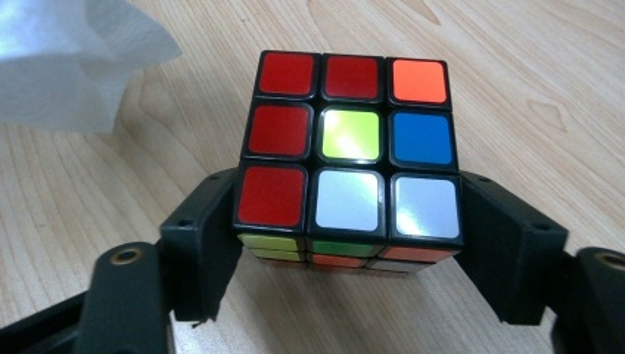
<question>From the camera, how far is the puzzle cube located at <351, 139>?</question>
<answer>78 mm</answer>
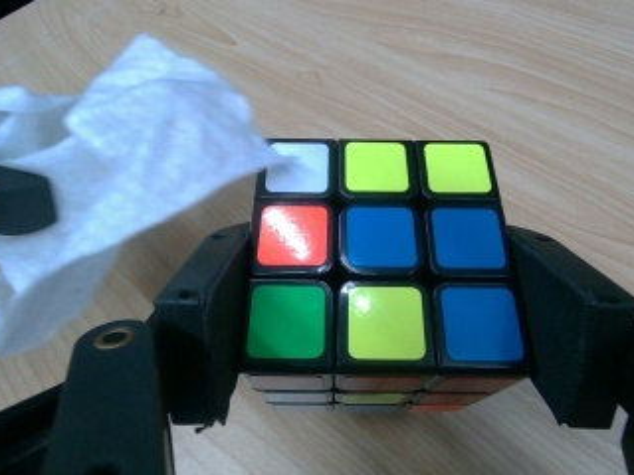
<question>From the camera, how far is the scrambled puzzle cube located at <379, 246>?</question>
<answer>80 mm</answer>
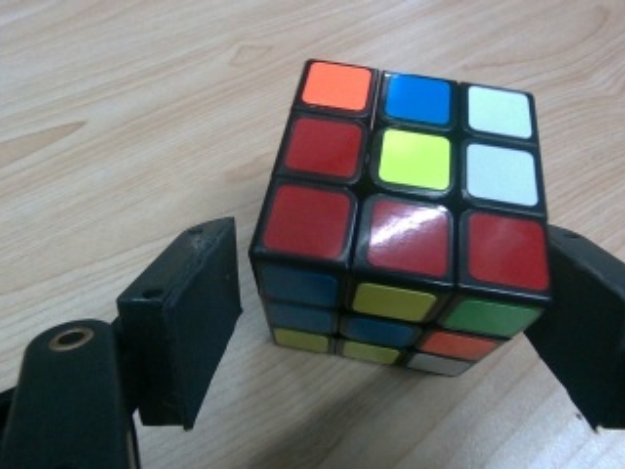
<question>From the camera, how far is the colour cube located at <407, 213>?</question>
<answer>69 mm</answer>
